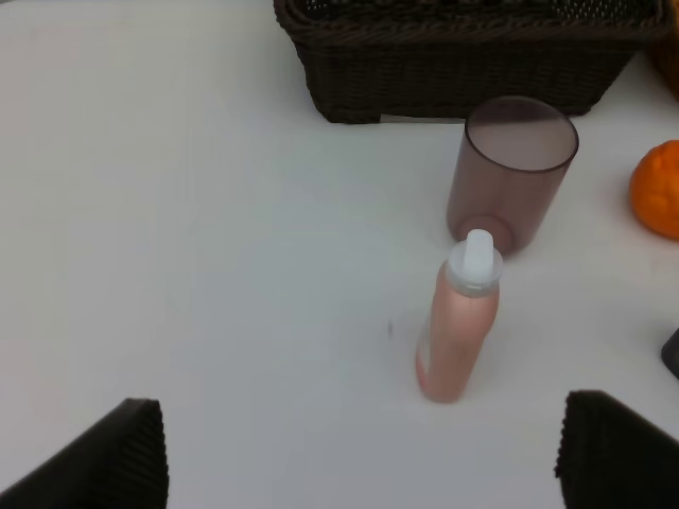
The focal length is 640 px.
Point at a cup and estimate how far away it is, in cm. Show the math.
Pixel: (511, 169)
Opposite edges: (458, 157), (557, 190)
Apparent size = √((557 - 458)² + (190 - 157)²) = 104 px
Physical size ≈ 6.4 cm
Depth = focal length · physical size / apparent size = 640 · 6.4 / 104 = 39.4 cm
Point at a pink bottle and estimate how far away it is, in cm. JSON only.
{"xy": [459, 323], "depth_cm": 33.4}
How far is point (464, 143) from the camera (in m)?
0.405
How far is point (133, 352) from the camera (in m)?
0.408
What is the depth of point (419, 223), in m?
0.483
